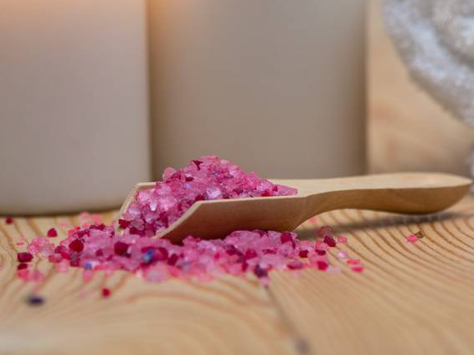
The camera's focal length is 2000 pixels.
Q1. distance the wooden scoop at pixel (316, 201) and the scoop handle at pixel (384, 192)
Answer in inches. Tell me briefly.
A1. Best guess: 1.1 in.

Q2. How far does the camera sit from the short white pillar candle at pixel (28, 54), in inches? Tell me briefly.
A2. 23.3 in or so.

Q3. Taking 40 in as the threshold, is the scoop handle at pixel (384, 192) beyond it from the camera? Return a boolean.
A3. false

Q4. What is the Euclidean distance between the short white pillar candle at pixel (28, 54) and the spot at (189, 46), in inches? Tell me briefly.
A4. Somewhere around 2.1 in.

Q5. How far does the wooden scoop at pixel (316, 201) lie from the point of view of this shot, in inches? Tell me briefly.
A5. Its depth is about 22.0 in.

